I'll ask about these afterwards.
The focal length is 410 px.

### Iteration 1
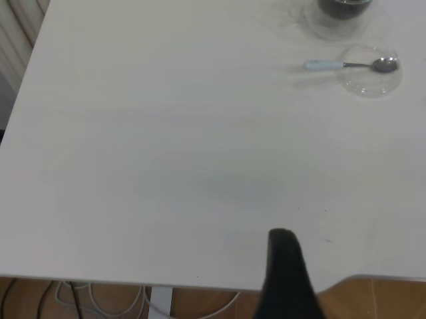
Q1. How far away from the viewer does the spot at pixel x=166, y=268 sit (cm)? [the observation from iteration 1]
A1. 45.5 cm

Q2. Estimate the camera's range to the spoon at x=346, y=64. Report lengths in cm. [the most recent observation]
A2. 57.0 cm


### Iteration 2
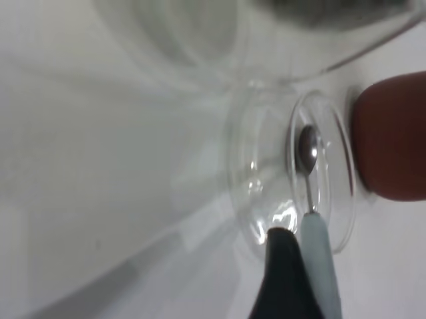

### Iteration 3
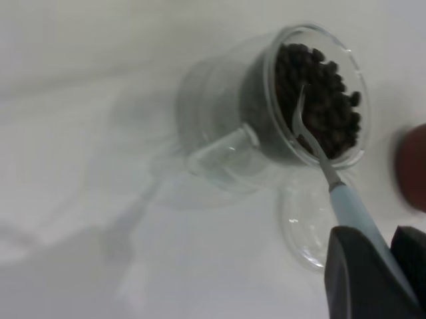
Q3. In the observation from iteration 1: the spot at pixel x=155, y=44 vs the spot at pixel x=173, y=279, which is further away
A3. the spot at pixel x=155, y=44


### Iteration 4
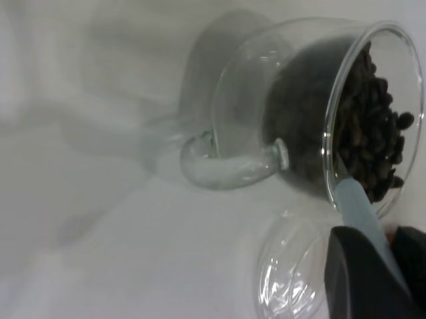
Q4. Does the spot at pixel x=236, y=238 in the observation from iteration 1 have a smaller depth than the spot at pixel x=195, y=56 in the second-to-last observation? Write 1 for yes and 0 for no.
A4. 0

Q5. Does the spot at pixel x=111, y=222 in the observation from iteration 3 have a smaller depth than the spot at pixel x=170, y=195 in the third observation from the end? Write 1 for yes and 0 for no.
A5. 0


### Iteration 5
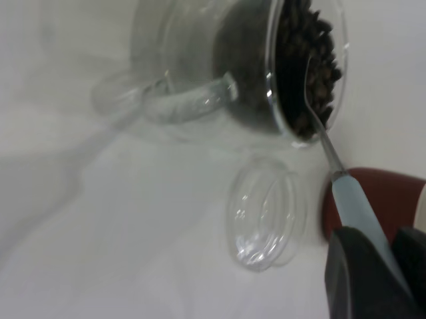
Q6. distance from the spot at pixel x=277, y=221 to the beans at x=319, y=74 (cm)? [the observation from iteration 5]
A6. 16.0 cm


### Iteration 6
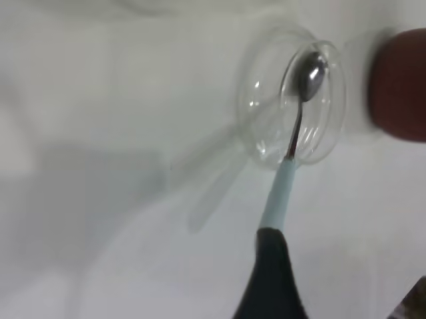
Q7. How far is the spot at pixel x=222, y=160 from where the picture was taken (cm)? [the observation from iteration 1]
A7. 51.2 cm

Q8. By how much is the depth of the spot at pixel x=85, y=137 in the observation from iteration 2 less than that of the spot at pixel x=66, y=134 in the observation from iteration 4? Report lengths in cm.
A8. 5.2 cm

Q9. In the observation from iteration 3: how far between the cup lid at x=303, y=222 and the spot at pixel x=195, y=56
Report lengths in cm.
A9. 15.1 cm

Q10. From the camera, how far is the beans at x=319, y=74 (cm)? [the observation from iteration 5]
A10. 22.2 cm

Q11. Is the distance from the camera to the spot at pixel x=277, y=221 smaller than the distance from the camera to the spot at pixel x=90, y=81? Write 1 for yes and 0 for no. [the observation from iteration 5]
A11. 0

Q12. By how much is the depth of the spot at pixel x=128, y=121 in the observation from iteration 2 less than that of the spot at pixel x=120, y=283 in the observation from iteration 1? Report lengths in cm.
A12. 32.4 cm

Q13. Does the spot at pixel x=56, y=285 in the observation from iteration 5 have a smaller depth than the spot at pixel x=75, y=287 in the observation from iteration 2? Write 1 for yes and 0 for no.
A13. 0

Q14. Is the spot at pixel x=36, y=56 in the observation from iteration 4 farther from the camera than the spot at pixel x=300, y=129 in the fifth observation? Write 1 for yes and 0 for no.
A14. 0

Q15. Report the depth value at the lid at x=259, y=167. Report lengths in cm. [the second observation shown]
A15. 18.9 cm

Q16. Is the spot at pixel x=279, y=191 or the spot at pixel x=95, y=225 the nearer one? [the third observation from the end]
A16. the spot at pixel x=95, y=225

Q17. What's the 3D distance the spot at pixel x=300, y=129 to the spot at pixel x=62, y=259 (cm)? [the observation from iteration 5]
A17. 13.4 cm

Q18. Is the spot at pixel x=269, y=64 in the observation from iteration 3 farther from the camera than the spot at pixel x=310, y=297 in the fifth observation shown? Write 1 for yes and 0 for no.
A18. 0

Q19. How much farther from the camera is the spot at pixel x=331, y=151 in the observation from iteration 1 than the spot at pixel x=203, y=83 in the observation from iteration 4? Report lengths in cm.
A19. 30.8 cm

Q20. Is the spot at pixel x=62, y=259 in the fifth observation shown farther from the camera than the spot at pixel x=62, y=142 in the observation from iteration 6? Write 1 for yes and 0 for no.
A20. 1

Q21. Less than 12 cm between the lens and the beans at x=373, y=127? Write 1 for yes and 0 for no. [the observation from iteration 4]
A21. 0

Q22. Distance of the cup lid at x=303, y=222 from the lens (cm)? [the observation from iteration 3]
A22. 32.0 cm

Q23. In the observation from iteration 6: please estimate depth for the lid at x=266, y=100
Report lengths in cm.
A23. 24.8 cm

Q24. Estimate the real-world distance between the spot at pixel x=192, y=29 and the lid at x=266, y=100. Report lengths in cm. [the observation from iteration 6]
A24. 7.0 cm

